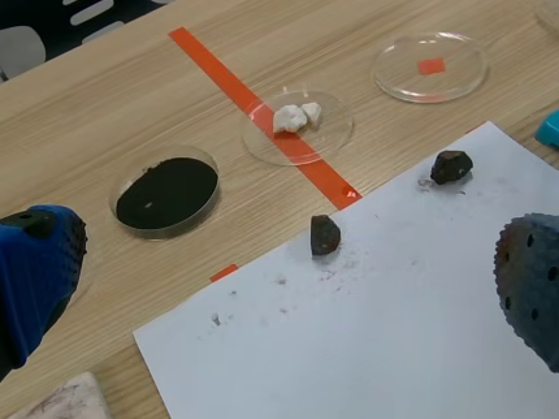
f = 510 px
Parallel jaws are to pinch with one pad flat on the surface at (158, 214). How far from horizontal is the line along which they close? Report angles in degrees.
87
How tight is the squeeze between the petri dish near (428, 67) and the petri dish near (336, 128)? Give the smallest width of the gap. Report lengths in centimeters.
3.5
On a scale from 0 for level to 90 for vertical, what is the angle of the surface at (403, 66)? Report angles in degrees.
1
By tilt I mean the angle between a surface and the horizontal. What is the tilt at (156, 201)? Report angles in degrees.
3
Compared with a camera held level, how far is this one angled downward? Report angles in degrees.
49
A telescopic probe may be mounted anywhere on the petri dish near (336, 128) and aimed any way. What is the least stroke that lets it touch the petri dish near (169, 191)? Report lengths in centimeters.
2.9
